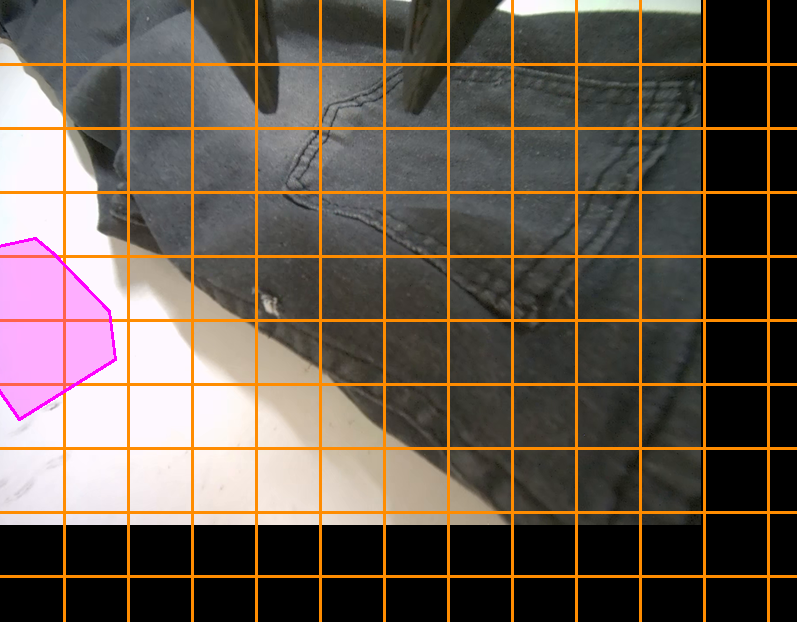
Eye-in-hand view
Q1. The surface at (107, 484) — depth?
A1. 10.9 centimetres, roughly.

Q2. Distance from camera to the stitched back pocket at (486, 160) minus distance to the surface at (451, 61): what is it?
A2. 5.7 centimetres.

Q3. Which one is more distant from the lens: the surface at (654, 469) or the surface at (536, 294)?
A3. I'd go with the surface at (536, 294).

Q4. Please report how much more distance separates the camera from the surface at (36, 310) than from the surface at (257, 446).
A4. By about 4.8 centimetres.

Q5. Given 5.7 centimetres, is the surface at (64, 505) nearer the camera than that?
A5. No

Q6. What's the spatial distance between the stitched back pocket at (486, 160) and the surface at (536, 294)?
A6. My estimate is 6.5 centimetres.

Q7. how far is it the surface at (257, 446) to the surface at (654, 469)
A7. It's about 10.8 centimetres.

